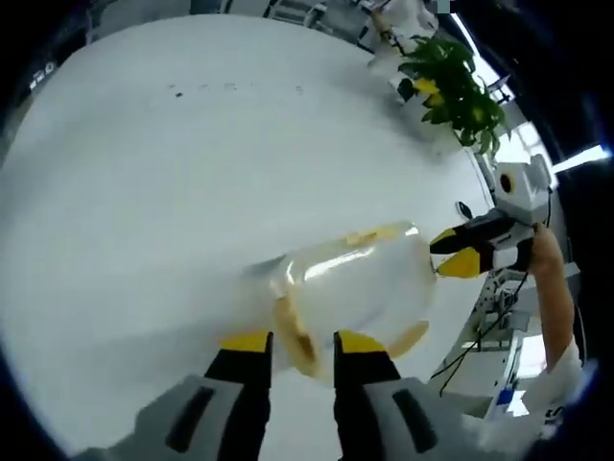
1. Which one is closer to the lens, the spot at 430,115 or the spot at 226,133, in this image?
spot at 226,133
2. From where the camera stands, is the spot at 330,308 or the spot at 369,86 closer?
spot at 330,308
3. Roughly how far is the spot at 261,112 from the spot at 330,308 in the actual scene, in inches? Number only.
10.6
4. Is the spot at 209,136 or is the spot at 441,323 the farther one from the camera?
spot at 441,323
